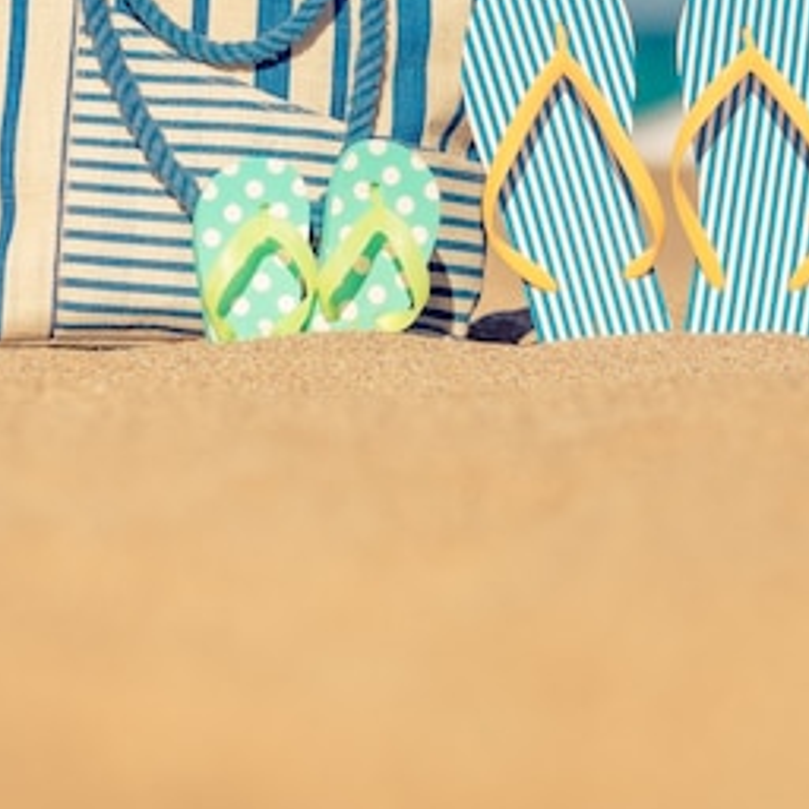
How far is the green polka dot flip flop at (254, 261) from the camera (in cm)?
444.1
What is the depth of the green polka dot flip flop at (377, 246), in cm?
446.9
